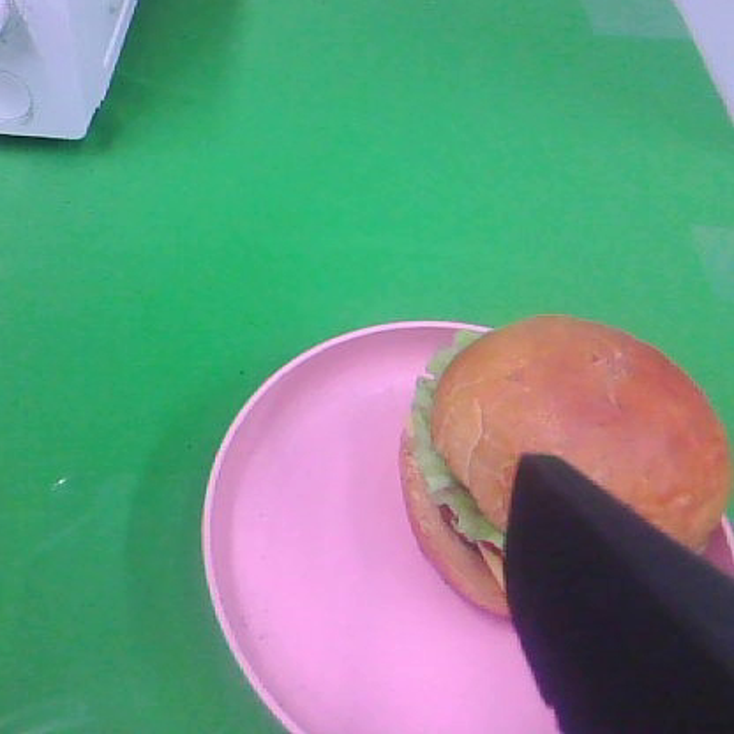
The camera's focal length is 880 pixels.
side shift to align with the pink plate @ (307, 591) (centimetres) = right 2.6
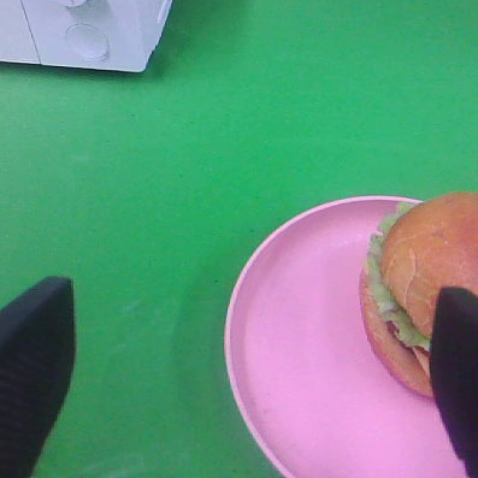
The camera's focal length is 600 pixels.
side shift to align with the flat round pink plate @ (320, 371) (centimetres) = right 4.1
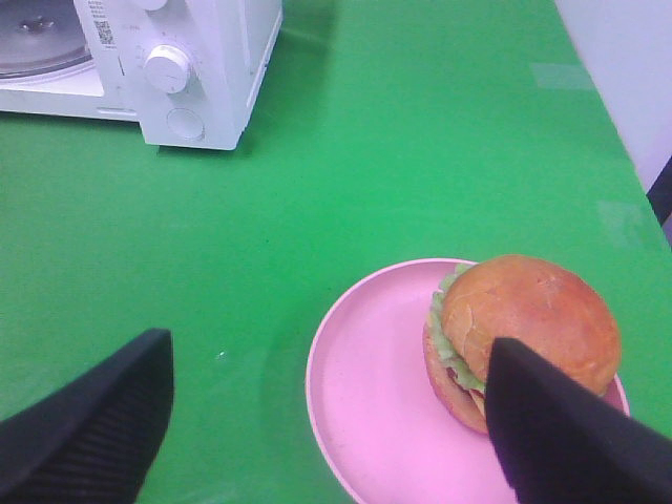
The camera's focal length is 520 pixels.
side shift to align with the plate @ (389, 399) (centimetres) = right 4.1
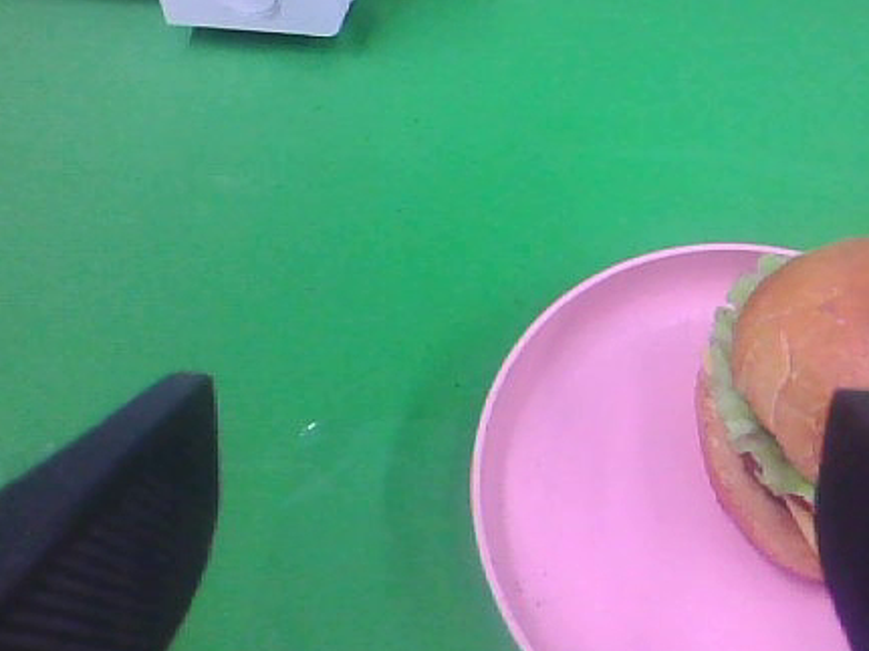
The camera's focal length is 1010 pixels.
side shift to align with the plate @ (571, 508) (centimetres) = right 1.9
